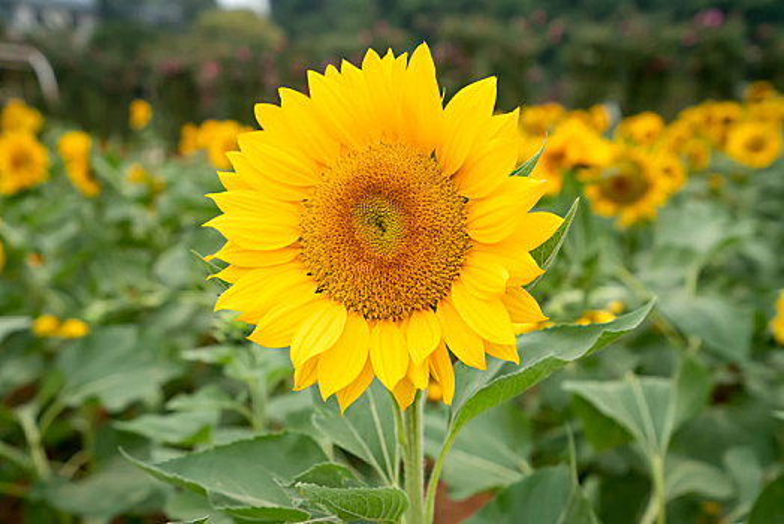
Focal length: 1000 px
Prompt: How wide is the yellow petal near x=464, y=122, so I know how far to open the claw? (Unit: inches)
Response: 0.7in

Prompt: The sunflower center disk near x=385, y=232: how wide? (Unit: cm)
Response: 7.8cm

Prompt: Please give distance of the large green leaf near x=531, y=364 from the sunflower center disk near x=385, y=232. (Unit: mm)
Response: 100mm

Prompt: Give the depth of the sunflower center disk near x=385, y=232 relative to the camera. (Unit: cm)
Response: 49.3cm

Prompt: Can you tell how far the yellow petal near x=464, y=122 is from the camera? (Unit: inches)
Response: 18.0in

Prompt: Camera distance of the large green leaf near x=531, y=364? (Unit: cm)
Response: 44.7cm

